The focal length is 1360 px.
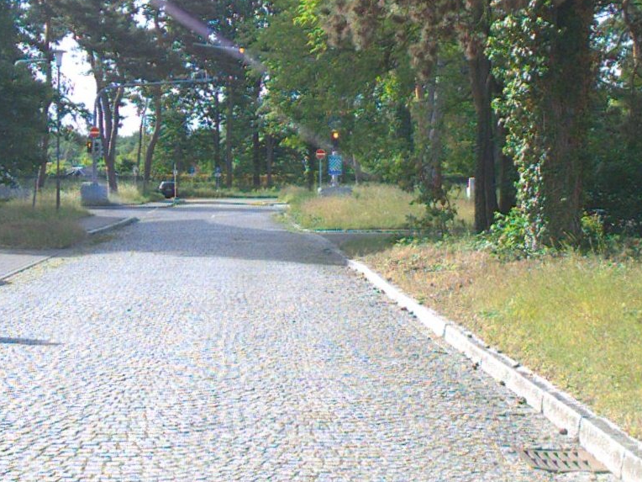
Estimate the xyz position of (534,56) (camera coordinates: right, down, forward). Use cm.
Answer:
(303, -249, 1937)

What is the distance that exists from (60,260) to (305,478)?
20481 millimetres

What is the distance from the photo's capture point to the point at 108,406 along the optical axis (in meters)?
9.16

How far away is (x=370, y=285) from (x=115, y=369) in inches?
389

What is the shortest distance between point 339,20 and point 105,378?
13516 mm

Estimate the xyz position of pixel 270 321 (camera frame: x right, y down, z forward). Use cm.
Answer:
(-56, 83, 1476)

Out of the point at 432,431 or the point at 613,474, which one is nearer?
the point at 613,474

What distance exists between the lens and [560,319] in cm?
1218

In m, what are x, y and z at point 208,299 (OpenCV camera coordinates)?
(-1.44, 0.71, 17.27)

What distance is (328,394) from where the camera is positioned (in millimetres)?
9860

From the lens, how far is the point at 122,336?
13.1 m

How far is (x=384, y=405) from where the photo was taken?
9500mm

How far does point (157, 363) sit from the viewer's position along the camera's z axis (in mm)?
11247

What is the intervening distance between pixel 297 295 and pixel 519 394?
7913 millimetres

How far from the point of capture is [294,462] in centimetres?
746

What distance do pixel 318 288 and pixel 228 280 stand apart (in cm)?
177

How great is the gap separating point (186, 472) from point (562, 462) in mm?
2312

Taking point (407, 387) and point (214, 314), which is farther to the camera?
point (214, 314)

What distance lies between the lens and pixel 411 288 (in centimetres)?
1818

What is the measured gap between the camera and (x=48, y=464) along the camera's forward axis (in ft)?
23.9

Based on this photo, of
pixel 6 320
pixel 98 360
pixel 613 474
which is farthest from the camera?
pixel 6 320

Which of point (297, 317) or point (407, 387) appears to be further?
point (297, 317)

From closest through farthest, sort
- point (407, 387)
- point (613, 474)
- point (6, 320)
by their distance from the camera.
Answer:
point (613, 474), point (407, 387), point (6, 320)
